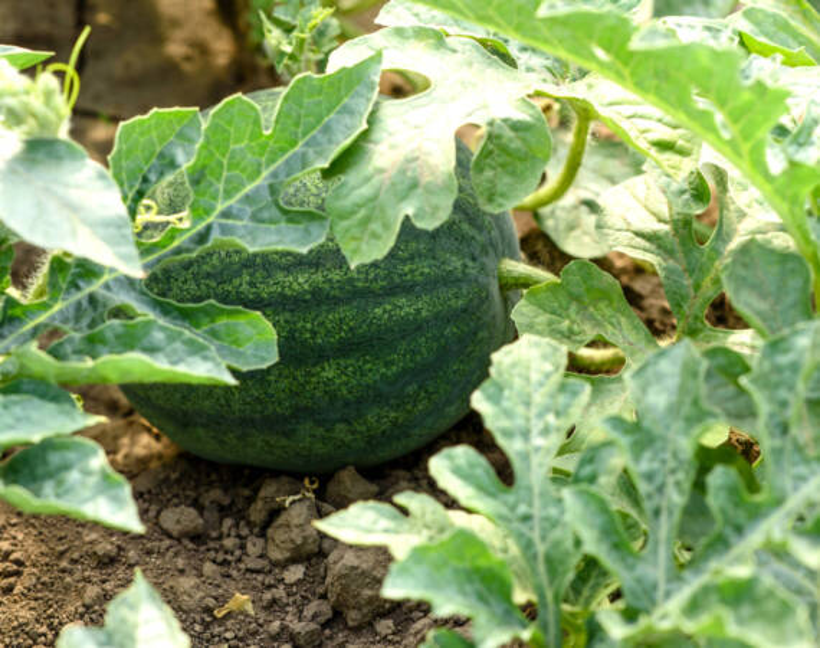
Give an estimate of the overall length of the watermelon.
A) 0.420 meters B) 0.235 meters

B

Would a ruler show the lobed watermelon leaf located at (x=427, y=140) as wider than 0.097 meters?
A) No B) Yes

B

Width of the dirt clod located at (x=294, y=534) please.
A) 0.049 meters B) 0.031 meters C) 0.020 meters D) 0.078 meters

B

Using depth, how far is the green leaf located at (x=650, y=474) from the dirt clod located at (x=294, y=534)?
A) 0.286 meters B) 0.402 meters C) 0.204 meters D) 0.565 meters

A

